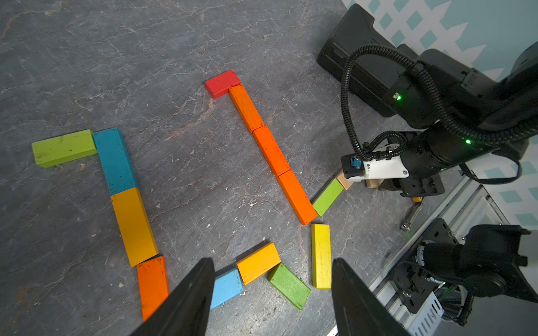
Project the fingertip-to-light green block near (64, 148) vector onto the approach axis: how long is it in cm? Format: JSON
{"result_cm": 16}
Move the end effector until it points at the pale blue block near (227, 289) — how far in each direction, sideways and vertical in cm? Format: JSON Count left and up as positive.
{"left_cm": 6, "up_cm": -17}
How far above or below the gripper's pointing line does the red block near (217, 85) sit in the in-hand camera in cm? Format: JSON Use signs: + is up.
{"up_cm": 5}
Estimate the left/right move needed to align the gripper with the light green block near (64, 148). (in cm) Format: JSON Use signs: + is left.
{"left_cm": 27}
How far off are the gripper fingertips from the orange block near (288, 181) in cm? Format: JSON
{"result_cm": 23}
